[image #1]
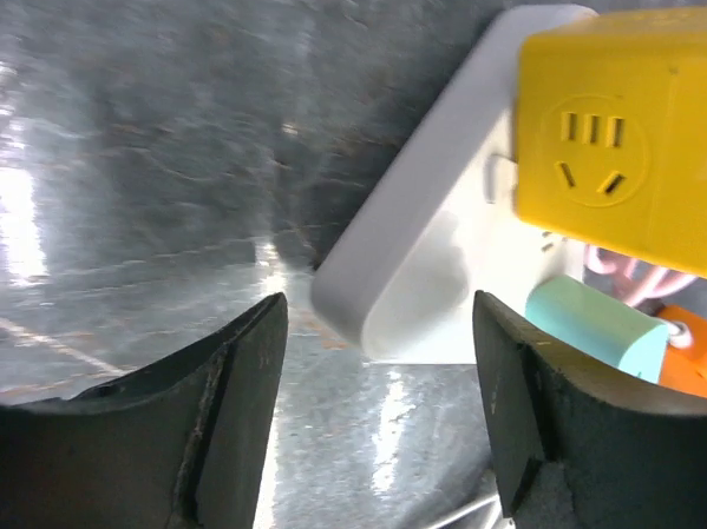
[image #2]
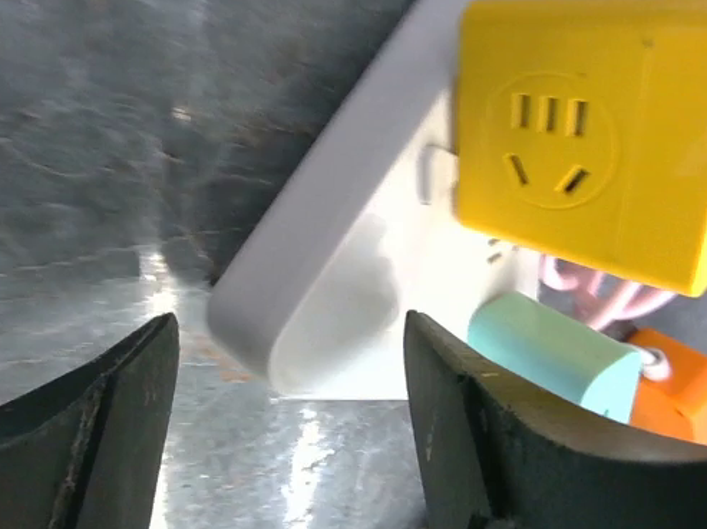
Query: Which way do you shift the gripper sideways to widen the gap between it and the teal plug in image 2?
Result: Left
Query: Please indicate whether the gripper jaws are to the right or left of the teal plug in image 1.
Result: Left
